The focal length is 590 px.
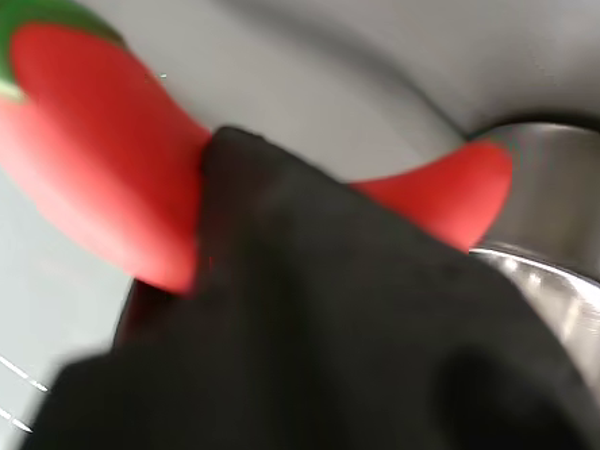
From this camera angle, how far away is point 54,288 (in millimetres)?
487

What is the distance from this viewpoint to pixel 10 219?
470 mm

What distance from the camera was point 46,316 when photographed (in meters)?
0.481

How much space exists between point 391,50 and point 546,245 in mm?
147

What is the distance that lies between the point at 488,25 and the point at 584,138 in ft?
0.248

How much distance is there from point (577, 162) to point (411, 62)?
11.3 centimetres

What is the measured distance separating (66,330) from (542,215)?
16.30 inches

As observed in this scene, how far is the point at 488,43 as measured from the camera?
0.901 feet

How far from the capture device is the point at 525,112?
30.2 cm

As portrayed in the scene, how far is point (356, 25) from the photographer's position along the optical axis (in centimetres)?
31.7

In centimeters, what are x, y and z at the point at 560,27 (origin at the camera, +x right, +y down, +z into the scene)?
(12.3, -9.4, 23.9)

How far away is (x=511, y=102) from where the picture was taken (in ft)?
0.989

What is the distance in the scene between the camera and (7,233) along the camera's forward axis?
1.534 ft

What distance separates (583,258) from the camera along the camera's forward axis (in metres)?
0.229

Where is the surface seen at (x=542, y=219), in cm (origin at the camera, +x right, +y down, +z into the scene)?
(11.1, -0.3, 24.8)

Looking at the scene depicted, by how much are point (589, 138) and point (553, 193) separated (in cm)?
4.3

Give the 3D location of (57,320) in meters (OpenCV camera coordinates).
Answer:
(-0.218, 0.086, 0.486)
